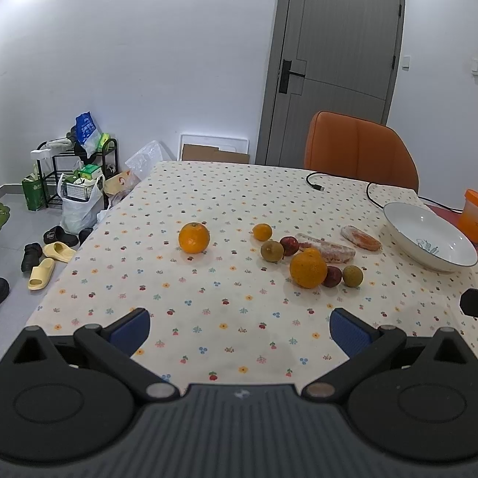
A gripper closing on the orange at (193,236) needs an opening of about four centimetres.
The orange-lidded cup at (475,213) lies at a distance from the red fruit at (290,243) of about fifty-one centimetres.
